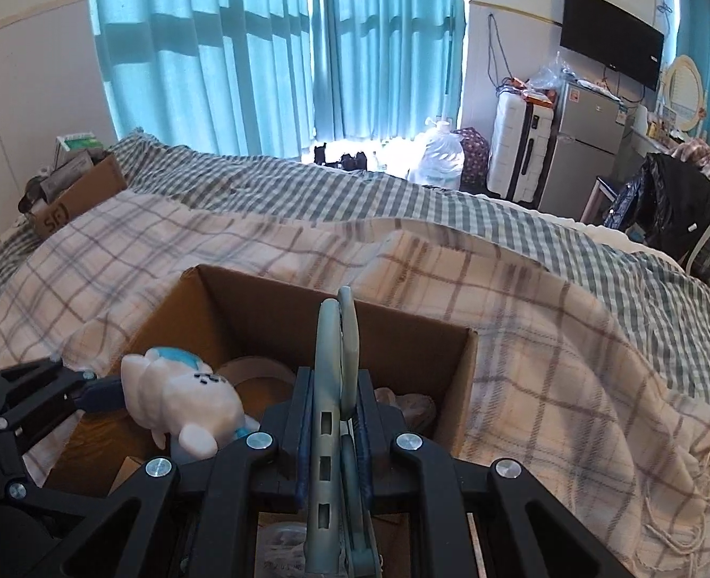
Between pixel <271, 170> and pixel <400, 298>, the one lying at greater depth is pixel <271, 170>.
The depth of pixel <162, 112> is 877 millimetres.
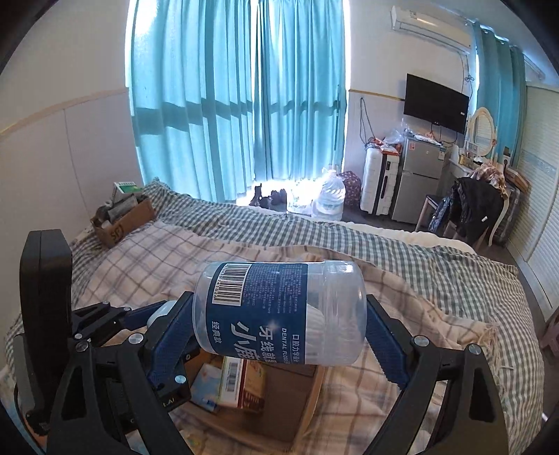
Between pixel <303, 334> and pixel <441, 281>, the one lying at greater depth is pixel <441, 281>.
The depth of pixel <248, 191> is 2190 millimetres.
